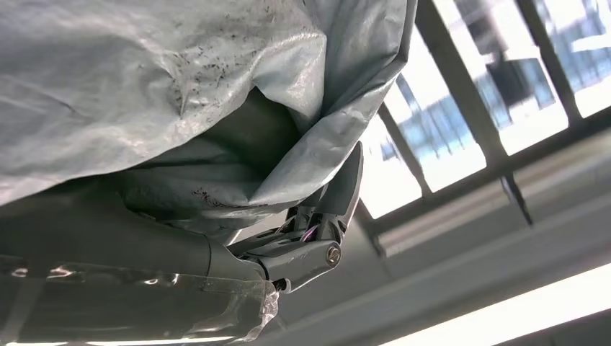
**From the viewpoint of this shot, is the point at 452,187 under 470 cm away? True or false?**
True.

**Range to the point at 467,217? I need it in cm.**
235.1 cm.

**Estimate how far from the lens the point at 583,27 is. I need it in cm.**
192.5 cm.

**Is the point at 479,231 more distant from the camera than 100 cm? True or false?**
True.

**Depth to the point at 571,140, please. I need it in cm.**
209.5 cm.

